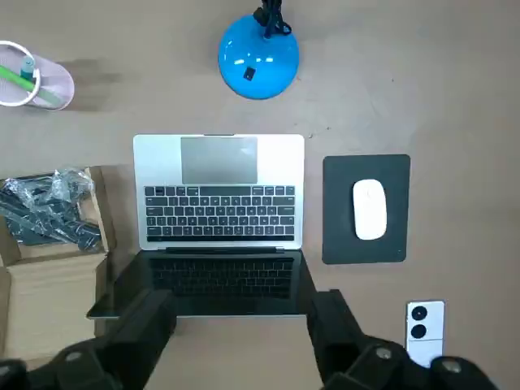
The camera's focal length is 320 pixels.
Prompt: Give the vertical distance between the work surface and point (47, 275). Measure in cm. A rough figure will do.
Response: 4

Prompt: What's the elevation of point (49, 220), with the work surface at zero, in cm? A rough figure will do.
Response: 3

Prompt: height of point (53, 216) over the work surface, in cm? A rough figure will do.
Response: 3

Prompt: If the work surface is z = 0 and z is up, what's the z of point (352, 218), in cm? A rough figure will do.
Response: 0

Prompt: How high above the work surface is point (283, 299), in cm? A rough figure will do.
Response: 17

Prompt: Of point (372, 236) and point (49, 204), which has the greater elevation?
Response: point (49, 204)

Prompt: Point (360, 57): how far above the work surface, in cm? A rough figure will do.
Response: 0

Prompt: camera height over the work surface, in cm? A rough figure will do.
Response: 58

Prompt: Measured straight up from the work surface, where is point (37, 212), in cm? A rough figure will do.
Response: 4

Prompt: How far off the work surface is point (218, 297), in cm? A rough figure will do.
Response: 17

